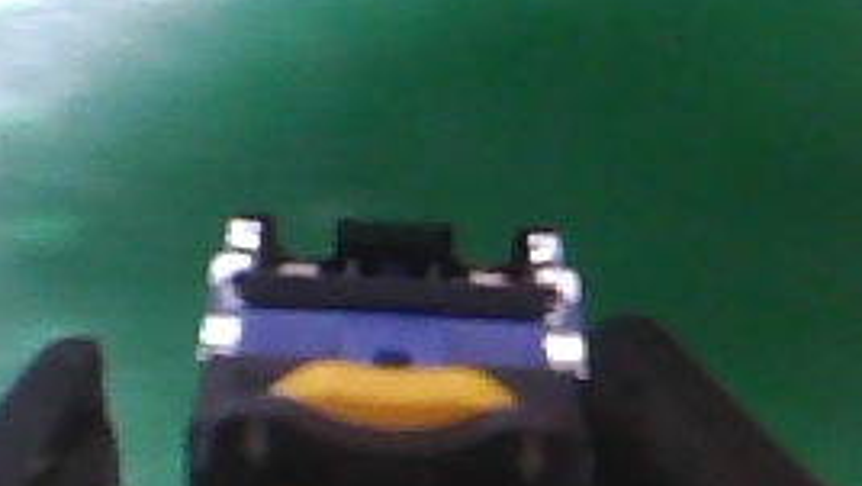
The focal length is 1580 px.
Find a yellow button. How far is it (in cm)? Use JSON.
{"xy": [352, 391], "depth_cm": 10.6}
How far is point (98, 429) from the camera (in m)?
0.101
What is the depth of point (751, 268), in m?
0.204
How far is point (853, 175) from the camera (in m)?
0.203
